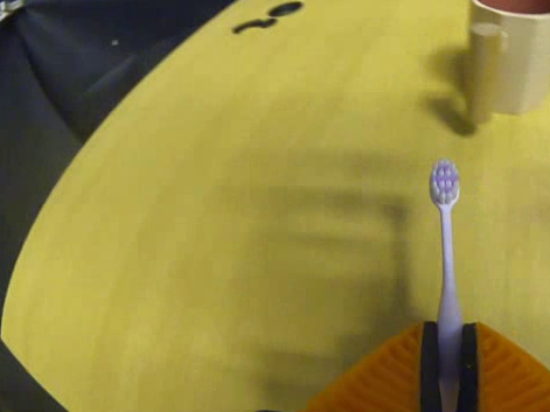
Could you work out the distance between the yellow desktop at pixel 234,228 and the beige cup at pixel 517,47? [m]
0.254

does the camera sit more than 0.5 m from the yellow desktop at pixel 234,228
No

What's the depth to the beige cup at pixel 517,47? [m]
0.200

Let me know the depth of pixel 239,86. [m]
0.391

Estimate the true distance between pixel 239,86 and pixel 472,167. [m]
0.266

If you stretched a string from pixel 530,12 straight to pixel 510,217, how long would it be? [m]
0.209

